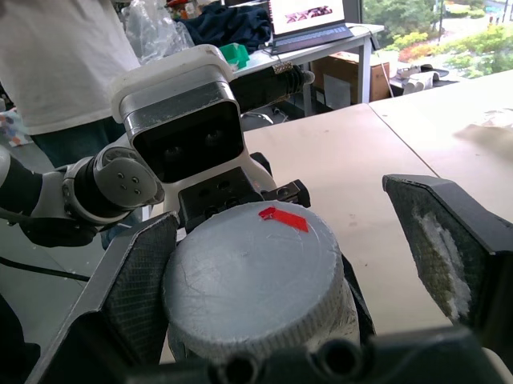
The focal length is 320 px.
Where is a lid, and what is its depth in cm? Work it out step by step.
Location: (252, 280)
Opposite edges: (163, 293), (343, 268)
Size in the image = sqrt((343 - 163)**2 + (293 - 268)**2) = 182 px
Actual size ~ 4.5 cm
Distance from the camera = focal length * actual size / size in the image = 320 * 4.5 / 182 = 7.9 cm
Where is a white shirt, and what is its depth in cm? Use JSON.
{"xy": [68, 65], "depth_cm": 88.9}
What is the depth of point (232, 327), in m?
0.073
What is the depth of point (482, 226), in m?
0.062
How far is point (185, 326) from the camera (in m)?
0.077
